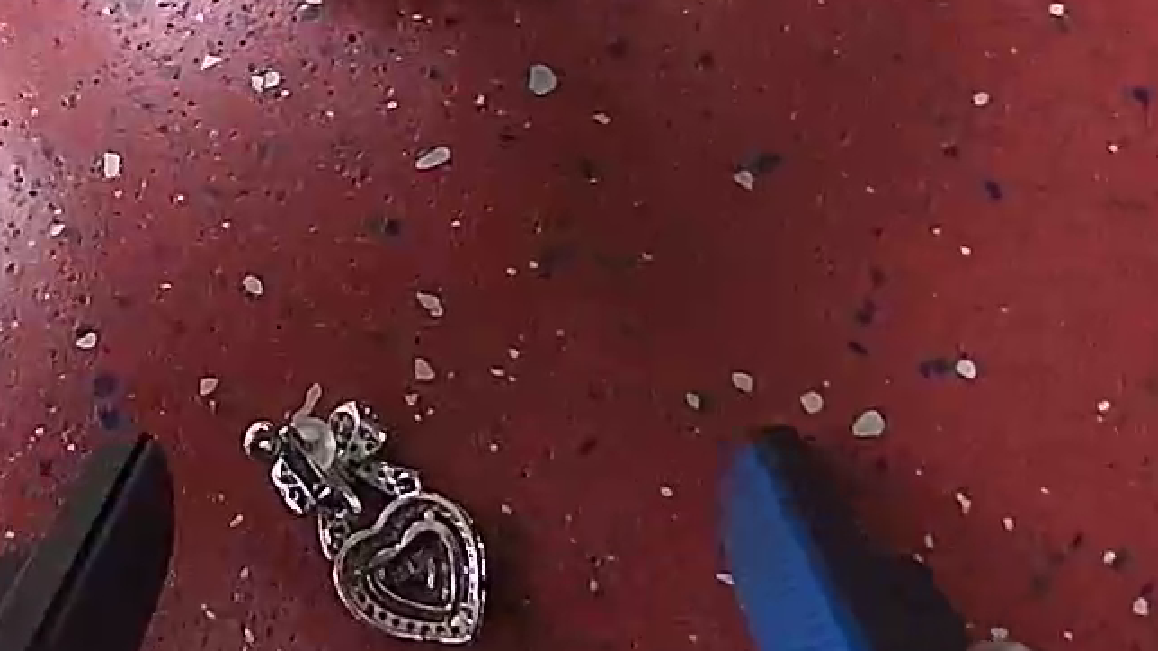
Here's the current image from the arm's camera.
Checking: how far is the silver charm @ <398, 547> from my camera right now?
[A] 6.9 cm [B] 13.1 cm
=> B
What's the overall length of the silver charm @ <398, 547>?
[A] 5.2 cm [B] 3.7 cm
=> B
